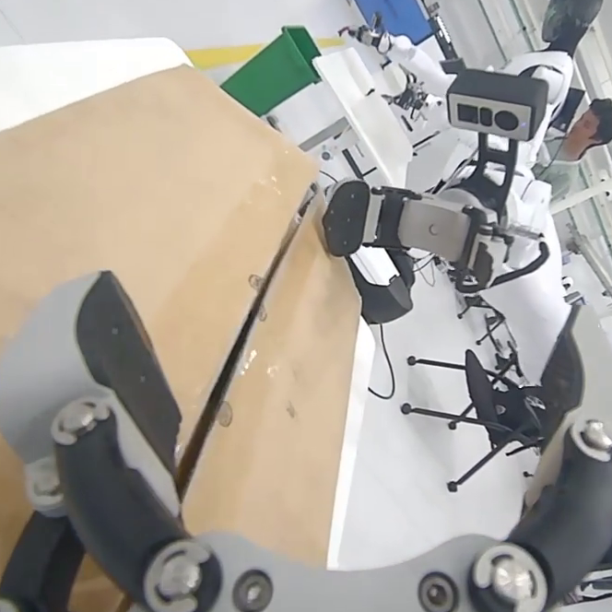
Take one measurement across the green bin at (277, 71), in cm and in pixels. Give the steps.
True size ≈ 22.7 cm
Edges: (258, 53), (295, 93)
Apparent size = √((295 - 258)² + (93 - 53)²) = 54 px
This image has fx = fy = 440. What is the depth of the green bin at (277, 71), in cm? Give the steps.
Depth = focal length · true size / apparent size = 440 · 22.7 / 54 = 185.0 cm
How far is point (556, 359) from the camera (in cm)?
10.8
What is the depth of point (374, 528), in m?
1.90
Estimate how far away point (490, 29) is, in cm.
567.4
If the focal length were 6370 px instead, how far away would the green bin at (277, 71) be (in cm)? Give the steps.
Depth = focal length · true size / apparent size = 6370 · 22.7 / 54 = 2677.8 cm
